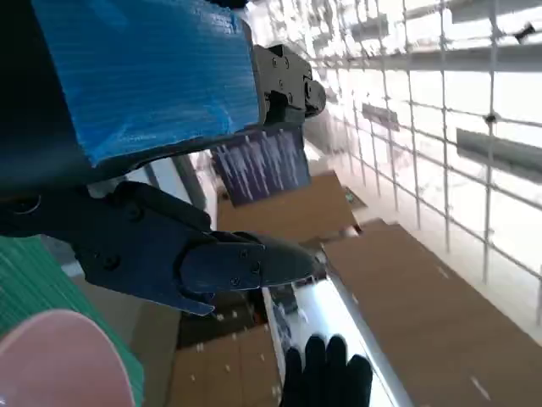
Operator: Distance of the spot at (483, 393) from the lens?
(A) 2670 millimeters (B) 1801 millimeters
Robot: B
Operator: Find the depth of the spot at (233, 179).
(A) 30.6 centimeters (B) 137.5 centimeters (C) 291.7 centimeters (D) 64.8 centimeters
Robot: B
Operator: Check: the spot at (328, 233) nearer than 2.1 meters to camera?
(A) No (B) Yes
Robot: A
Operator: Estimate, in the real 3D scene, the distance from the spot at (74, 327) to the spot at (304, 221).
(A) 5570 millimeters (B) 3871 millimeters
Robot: B
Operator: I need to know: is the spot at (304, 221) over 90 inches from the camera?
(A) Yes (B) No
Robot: A
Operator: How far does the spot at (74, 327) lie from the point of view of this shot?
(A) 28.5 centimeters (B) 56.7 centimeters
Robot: A
